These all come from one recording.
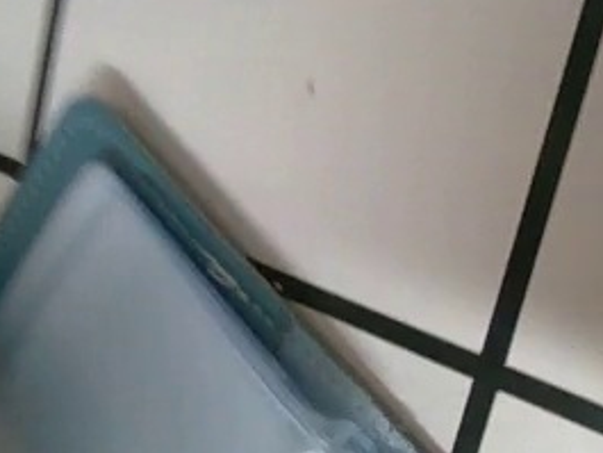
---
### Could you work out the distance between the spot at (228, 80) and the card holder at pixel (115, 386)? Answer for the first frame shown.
0.060 metres

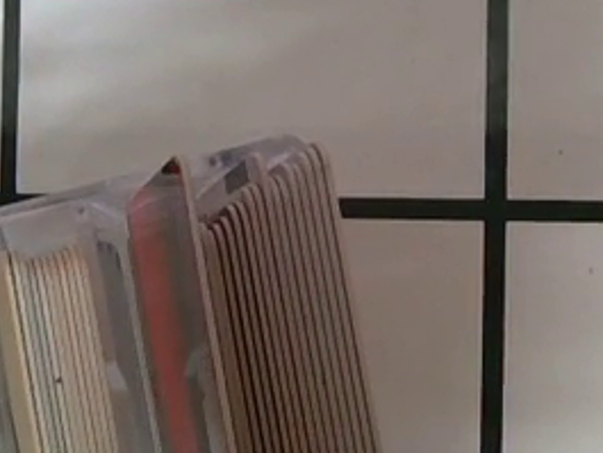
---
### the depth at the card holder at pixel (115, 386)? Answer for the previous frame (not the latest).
0.168 metres

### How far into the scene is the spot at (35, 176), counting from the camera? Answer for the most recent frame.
0.187 metres

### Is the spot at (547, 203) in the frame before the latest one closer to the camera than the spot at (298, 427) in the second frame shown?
no

